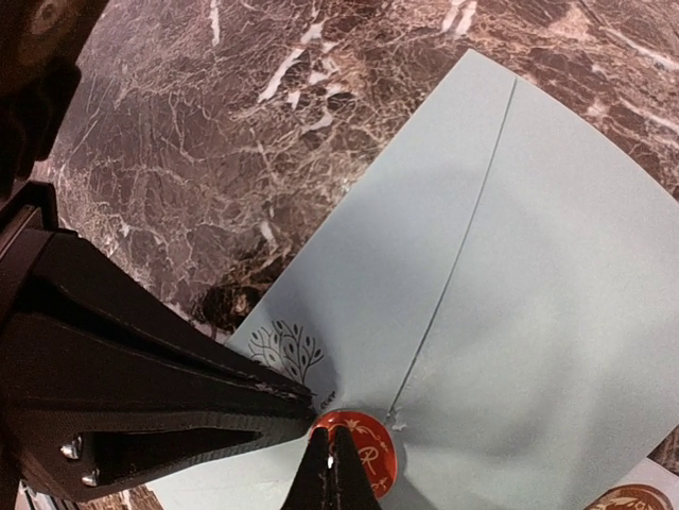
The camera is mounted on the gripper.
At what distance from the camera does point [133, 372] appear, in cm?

About 6.4 cm

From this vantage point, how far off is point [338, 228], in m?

About 0.105 m

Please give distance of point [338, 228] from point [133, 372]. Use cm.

About 6.7 cm

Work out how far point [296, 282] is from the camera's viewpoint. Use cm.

About 10.9 cm

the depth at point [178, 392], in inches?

About 2.7 in

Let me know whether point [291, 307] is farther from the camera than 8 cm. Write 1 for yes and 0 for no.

1

